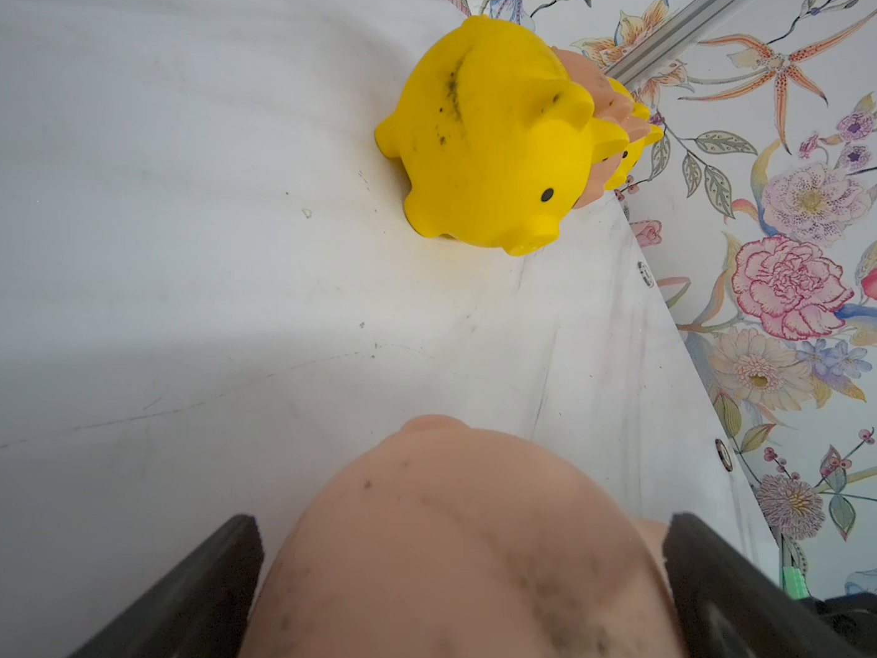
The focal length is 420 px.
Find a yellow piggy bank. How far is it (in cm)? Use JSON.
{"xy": [496, 134], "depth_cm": 18.9}
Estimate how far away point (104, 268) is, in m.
0.119
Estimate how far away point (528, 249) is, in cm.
23.2
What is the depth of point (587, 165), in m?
0.218
